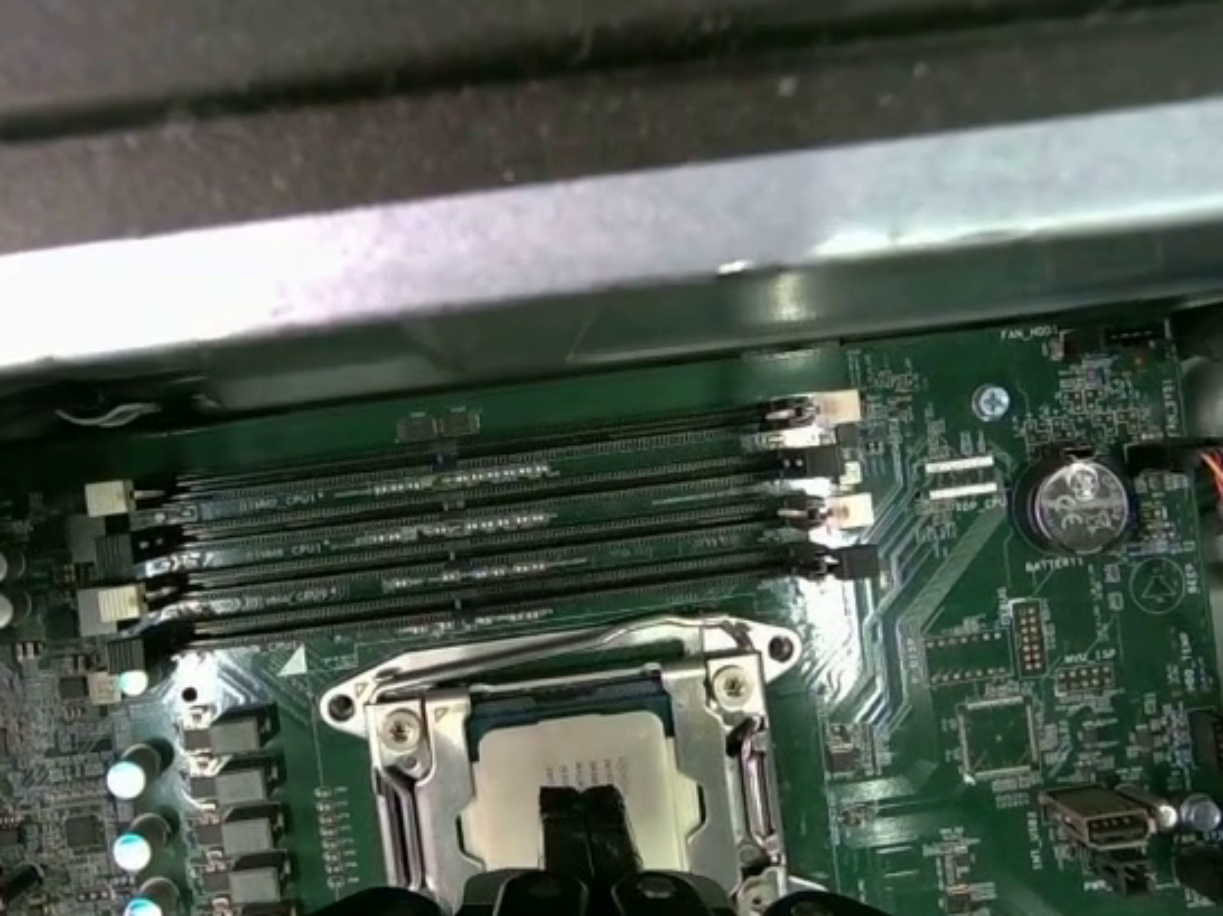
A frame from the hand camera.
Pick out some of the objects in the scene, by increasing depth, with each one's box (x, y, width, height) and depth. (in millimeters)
1. cylindrical capacitor: [1115, 784, 65, 49], 180 mm
2. metal USB port: [1039, 784, 115, 67], 180 mm
3. cylindrical capacitor: [105, 744, 61, 58], 180 mm
4. cylindrical capacitor: [112, 813, 58, 60], 181 mm
5. metal CPU socket bracket: [320, 616, 482, 296], 183 mm
6. cylindrical capacitor: [1178, 793, 45, 40], 190 mm

